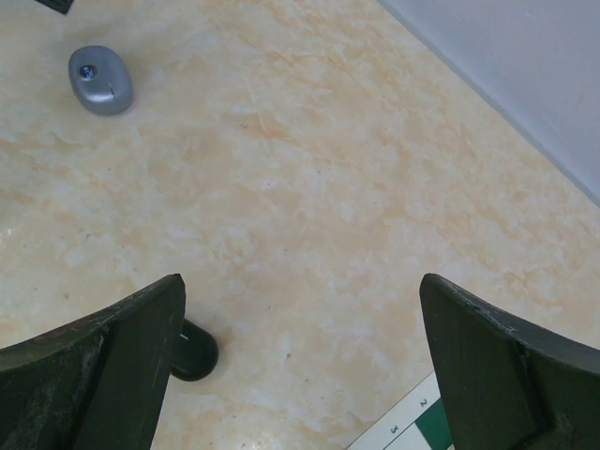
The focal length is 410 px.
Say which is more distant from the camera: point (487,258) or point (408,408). point (487,258)
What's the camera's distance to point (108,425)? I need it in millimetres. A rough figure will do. 93
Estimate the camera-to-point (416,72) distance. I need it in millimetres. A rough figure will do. 492
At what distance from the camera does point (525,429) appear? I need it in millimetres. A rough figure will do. 77
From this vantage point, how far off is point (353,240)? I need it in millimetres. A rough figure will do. 397
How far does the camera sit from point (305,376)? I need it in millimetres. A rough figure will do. 344
